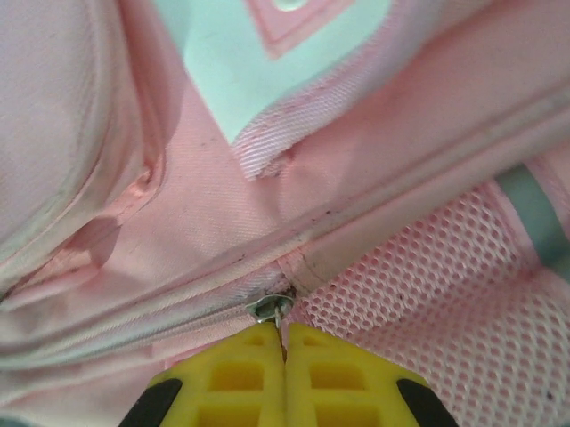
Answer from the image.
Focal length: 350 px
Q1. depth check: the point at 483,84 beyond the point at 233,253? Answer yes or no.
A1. no

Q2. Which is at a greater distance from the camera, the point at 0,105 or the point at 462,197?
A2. the point at 0,105

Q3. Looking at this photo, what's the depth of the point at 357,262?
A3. 10.6 centimetres

